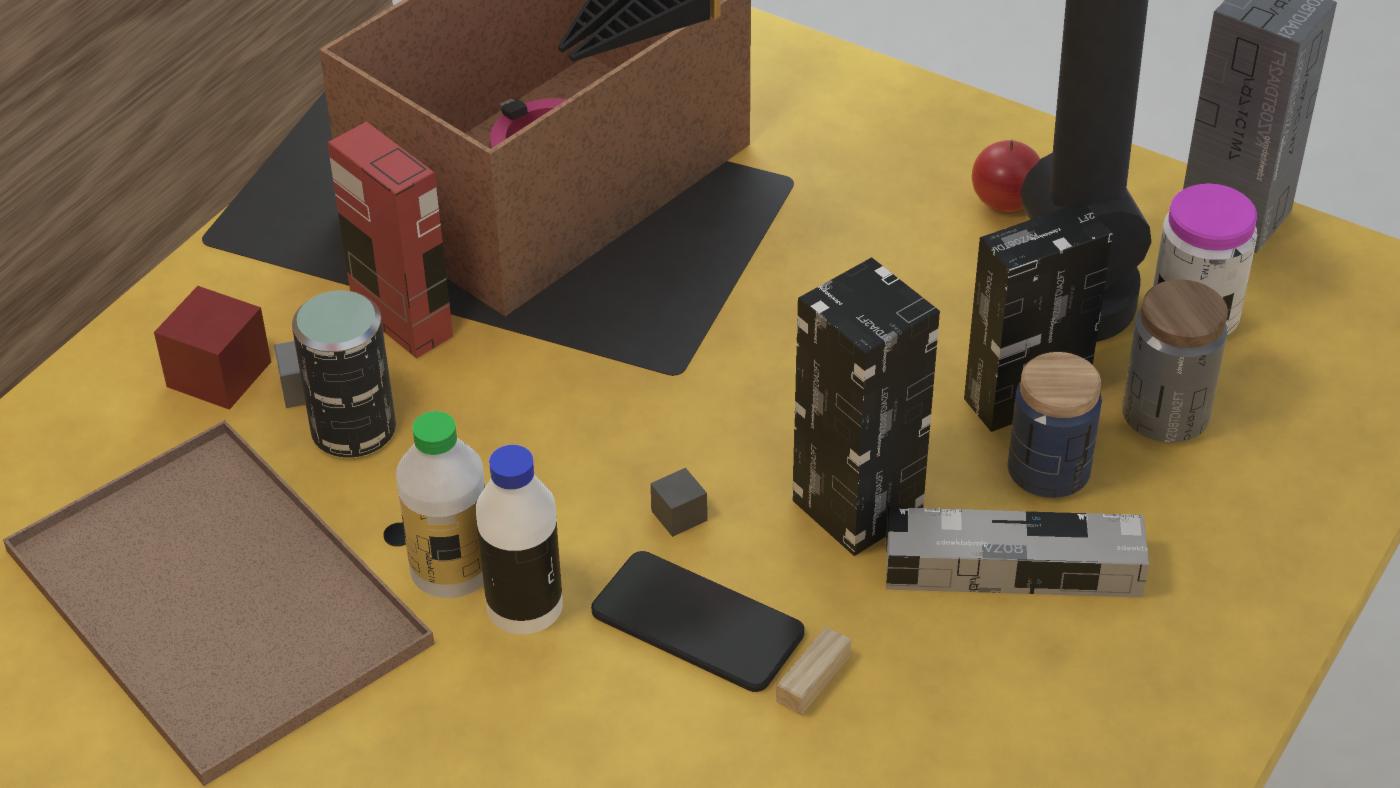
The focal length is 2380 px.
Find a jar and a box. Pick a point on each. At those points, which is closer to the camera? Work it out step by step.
Jar: pixel (1210, 243), depth ~ 184.1 cm
Box: pixel (862, 402), depth ~ 164.4 cm
Compare the depths: 164.4 < 184.1
Closer: box
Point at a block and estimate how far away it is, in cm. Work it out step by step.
Pixel: (678, 501)
Edges: (667, 476), (690, 527)
Size in pixels = sqrt((690 - 667)**2 + (527 - 476)**2) = 56 px
Actual size ~ 4.2 cm
Distance = focal length * actual size / size in pixels = 2380 * 4.2 / 56 = 178.5 cm
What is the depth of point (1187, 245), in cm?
185.4
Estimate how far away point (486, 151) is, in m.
1.827
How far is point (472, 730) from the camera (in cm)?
164.8
